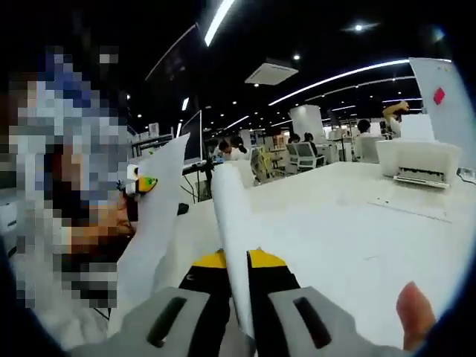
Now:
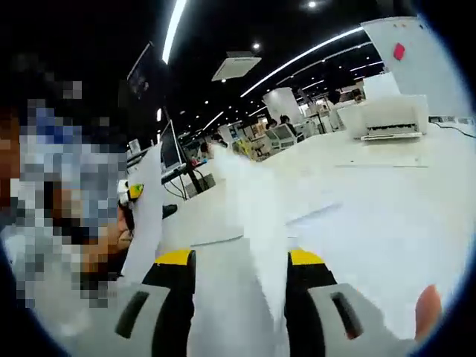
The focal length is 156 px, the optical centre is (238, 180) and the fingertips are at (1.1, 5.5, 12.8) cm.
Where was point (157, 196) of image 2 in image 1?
[174, 194]
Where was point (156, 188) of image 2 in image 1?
[173, 184]
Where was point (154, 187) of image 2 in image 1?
[170, 182]
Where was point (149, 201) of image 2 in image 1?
[161, 200]
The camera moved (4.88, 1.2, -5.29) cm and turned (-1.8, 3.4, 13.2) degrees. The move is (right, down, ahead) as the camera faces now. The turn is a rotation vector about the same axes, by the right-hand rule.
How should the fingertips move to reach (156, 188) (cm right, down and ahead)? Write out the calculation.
Same point in image 1: (173, 184)
Lens distortion: small
With the camera's turn undone = (173, 184) rotated by (1.8, -3.4, -13.2) degrees = (164, 195)
Shift in x = 164 - 156 = 8 px, too small to triangulate
Depth by eye ≈ 28.8 cm
Right of the camera ≈ -16.8 cm
Down from the camera ≈ 1.6 cm
From the fingertips = (right, down, depth) - fingertips = (-16.8, 1.6, 28.8) - (1.1, 5.5, 12.8) = (-17.9, -3.9, 16.0) cm
Between the fingers? no
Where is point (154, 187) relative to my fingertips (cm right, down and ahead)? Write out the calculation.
Same point in image 1: (170, 182)
Lens distortion: small
With the camera's turn undone = (170, 182) rotated by (1.8, -3.4, -13.2) degrees = (161, 194)
Shift in x = 161 - 154 = 7 px, too small to triangulate
Depth by eye ≈ 29.1 cm
Right of the camera ≈ -17.6 cm
Down from the camera ≈ 1.3 cm
From the fingertips = (right, down, depth) - fingertips = (-17.6, 1.3, 29.1) - (1.1, 5.5, 12.8) = (-18.7, -4.2, 16.3) cm
Between the fingers? no
